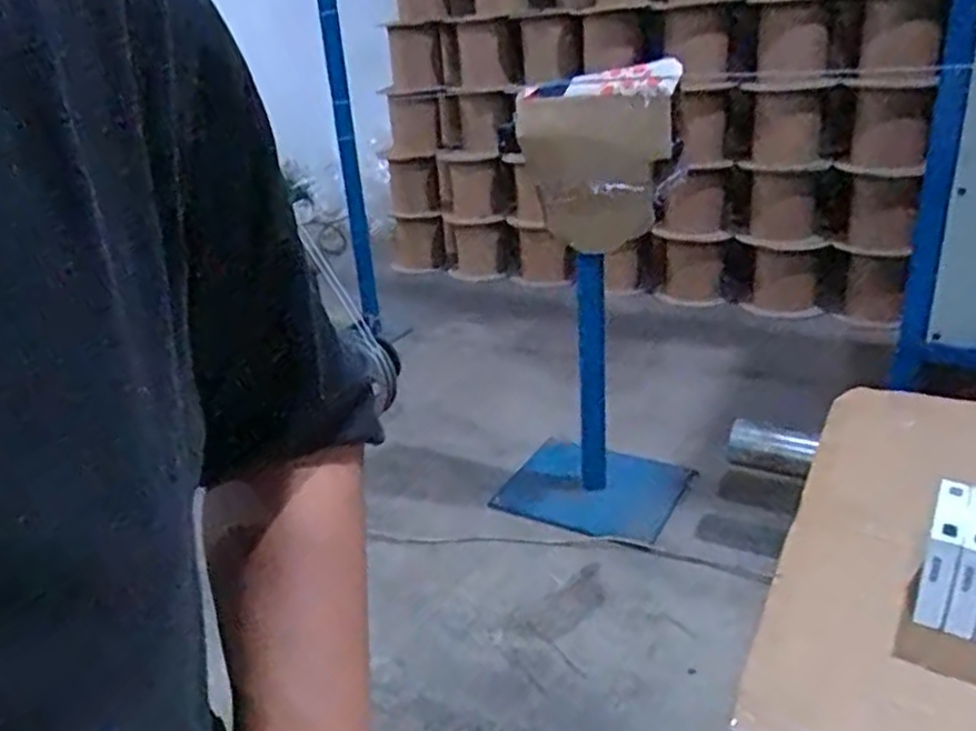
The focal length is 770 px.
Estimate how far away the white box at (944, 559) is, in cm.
63.7
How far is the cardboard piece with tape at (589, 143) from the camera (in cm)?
170.3
